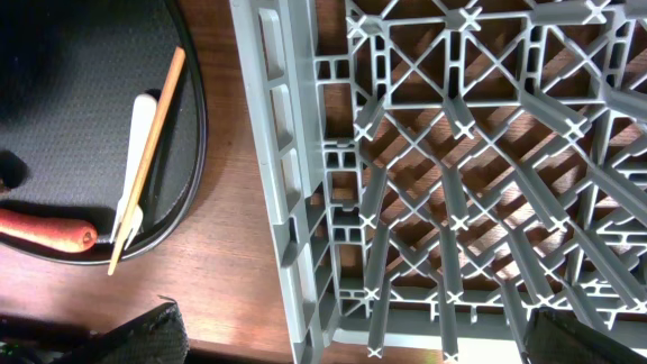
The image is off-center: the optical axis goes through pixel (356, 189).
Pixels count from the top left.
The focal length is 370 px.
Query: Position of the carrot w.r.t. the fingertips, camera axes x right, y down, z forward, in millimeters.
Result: (-286, 10, 261)
